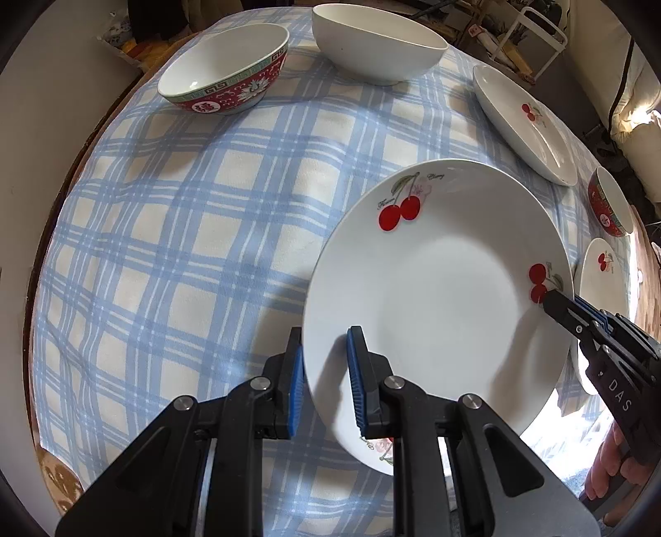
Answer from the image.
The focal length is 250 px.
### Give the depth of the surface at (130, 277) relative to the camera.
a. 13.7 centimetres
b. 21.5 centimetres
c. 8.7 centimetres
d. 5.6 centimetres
a. 13.7 centimetres

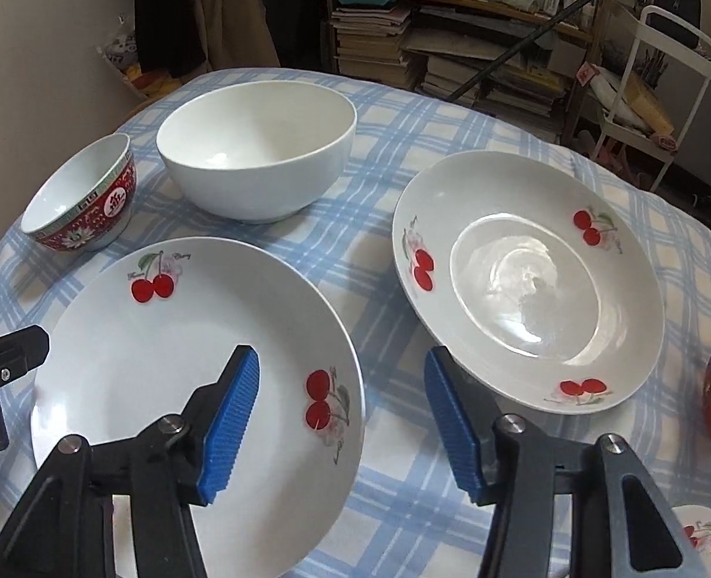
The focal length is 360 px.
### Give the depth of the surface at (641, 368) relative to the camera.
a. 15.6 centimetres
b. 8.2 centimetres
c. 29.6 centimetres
a. 15.6 centimetres

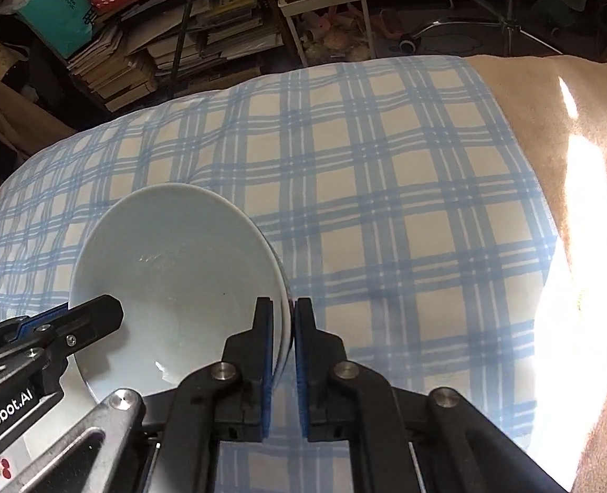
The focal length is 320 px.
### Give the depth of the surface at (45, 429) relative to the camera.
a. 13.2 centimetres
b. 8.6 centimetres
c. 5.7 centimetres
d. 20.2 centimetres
d. 20.2 centimetres

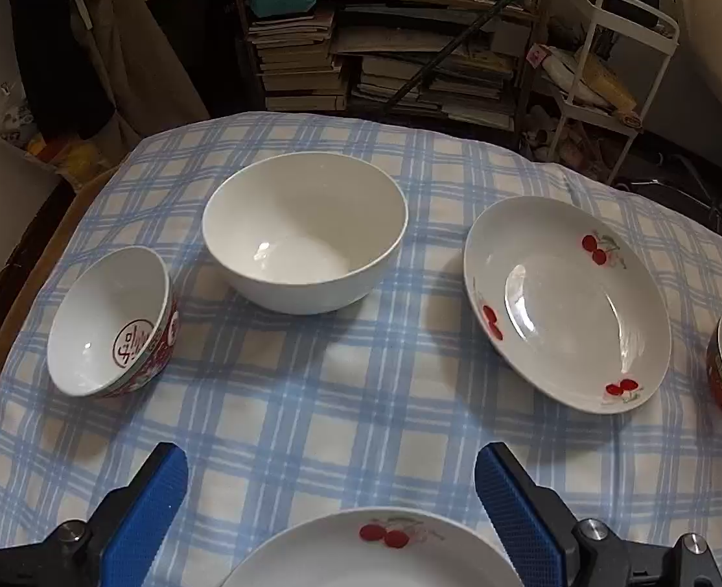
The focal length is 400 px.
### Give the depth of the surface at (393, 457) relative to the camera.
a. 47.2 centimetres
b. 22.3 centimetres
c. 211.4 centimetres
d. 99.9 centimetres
b. 22.3 centimetres

